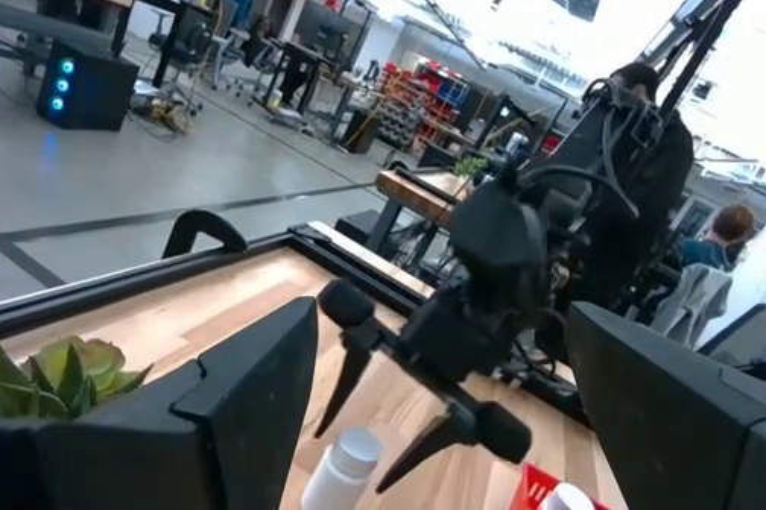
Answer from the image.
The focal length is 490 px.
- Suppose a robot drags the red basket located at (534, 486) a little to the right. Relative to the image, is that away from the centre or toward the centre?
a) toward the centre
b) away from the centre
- b
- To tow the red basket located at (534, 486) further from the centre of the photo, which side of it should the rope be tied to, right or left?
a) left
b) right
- b
